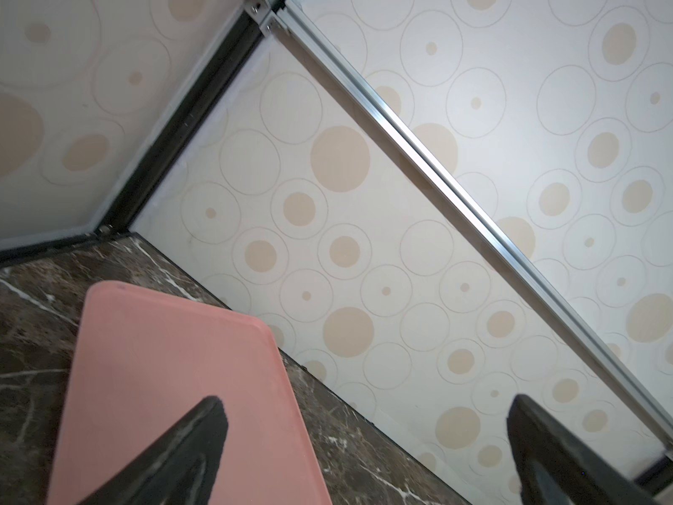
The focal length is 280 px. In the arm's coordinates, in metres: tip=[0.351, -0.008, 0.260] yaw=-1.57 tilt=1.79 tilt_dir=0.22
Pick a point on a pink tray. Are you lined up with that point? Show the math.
Pink tray: at (164, 349)
Going straight down, the gripper lands: below the picture
Gap right in the picture ≈ -0.104 m
Gap up in the picture ≈ 0.252 m
Picture right, in the arm's axes = (cos(yaw), sin(yaw)) = (cos(-1.57), sin(-1.57)) = (0.001, -1.000)
Picture up, in the arm's axes = (-sin(yaw), cos(yaw)) = (1.000, 0.001)
Move = gap right · picture right + gap up · picture up = -0.104 · (0.001, -1.000) + 0.252 · (1.000, 0.001) = (0.252, 0.104) m
New position = tip + move = (0.351, -0.008) + (0.252, 0.104) = (0.603, 0.096) m
Length of the move = √(0.252² + 0.104²) = 0.273 m
Lined up (within 0.02 m)? 0.273 ≥ 0.02, so no
